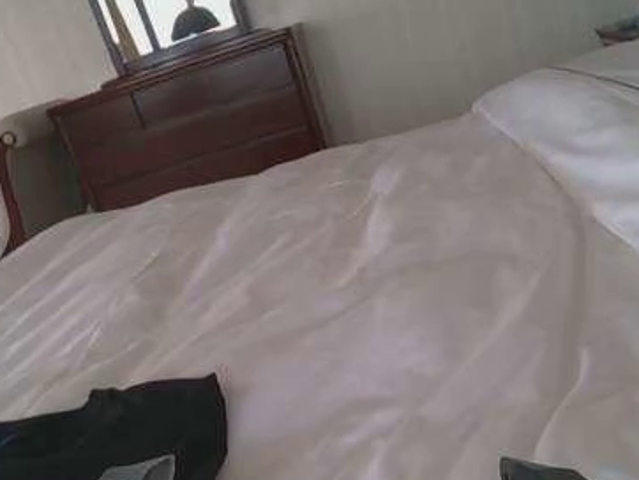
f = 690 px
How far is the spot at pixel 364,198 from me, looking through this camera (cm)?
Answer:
approximately 115.7 centimeters
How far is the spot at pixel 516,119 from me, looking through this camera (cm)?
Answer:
approximately 129.1 centimeters
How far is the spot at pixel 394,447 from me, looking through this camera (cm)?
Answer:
approximately 51.3 centimeters
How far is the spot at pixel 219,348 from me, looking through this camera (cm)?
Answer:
approximately 75.0 centimeters
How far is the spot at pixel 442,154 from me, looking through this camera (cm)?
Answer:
approximately 122.3 centimeters
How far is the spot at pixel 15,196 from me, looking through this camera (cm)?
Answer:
approximately 302.2 centimeters
